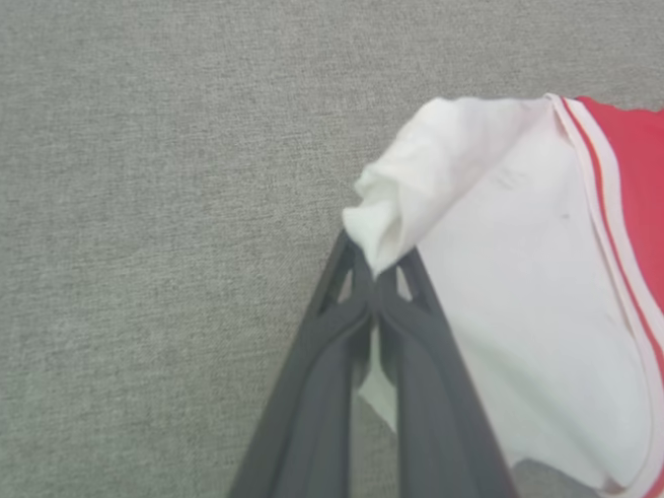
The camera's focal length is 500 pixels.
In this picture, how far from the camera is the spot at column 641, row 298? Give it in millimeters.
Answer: It's roughly 167 millimeters from the lens.
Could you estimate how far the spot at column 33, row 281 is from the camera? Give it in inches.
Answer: 7.0 inches, roughly.
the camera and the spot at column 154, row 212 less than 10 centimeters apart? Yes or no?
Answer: No.
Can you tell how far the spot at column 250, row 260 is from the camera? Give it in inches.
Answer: I'd estimate 7.2 inches.
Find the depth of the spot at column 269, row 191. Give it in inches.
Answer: That's 7.7 inches.
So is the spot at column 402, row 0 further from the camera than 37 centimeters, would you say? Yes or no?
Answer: No.
